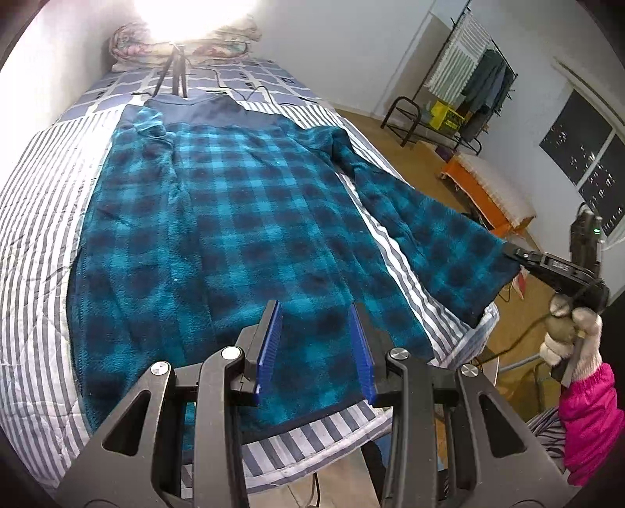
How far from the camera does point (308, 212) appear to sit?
0.362 m

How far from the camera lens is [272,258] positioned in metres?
0.297

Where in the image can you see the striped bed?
(34, 219)

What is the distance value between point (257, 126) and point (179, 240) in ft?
1.224

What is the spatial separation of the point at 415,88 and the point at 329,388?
9.819 feet

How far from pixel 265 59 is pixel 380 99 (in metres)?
1.387

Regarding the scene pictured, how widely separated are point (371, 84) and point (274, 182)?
7.530 feet

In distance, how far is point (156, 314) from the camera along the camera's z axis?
7.11 inches

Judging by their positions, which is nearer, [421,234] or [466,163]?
[421,234]

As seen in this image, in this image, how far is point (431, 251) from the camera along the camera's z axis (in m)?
0.364

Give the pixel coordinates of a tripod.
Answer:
(177, 74)

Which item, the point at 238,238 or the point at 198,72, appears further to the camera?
the point at 198,72

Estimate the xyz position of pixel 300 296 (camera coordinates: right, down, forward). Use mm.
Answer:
(-14, 59, 274)

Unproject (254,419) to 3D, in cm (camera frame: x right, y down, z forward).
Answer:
(-5.4, 15.9, 17.4)

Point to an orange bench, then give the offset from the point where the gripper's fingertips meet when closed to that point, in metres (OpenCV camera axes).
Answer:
(488,196), offset (1.279, -0.393, 1.254)

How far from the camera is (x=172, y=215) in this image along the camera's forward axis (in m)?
0.250

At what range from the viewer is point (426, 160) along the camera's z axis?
1.866 metres

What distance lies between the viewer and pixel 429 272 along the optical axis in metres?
0.355

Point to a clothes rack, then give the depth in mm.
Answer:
[465,98], 1852 mm

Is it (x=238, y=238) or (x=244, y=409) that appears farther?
(x=238, y=238)

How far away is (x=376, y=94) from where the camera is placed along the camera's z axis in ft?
6.905
